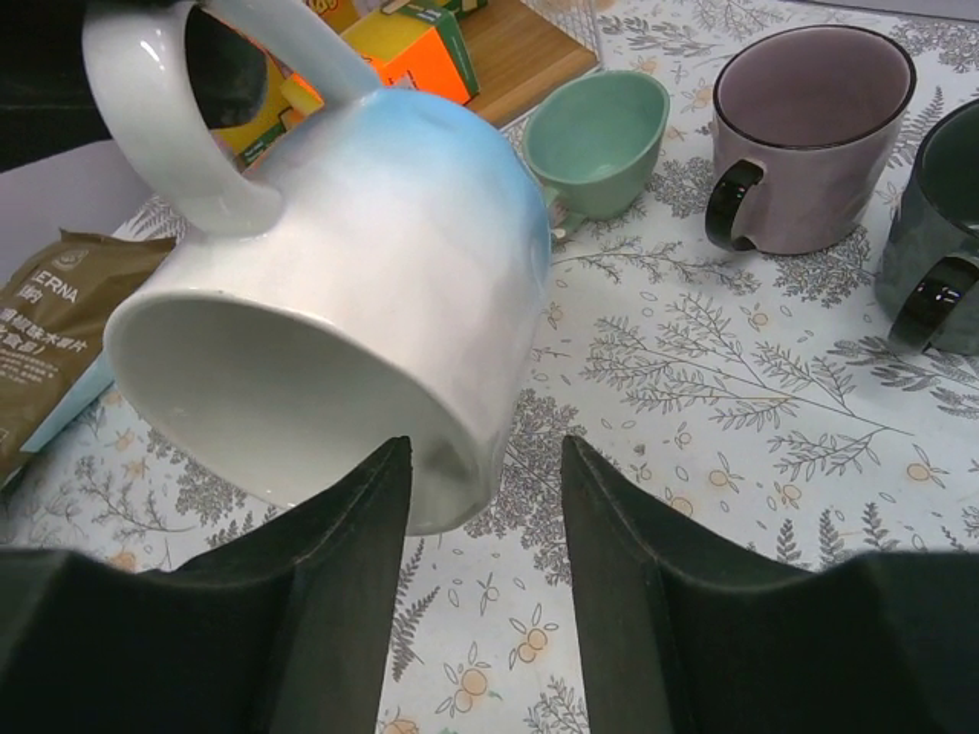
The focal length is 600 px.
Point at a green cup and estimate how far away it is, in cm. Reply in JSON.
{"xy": [592, 136], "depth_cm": 40.3}
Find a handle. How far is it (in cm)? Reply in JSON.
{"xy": [745, 175], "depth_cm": 28.8}
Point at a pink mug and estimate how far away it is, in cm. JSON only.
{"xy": [811, 103], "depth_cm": 33.5}
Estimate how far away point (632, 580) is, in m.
0.08
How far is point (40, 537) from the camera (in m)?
0.41
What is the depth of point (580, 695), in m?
0.27
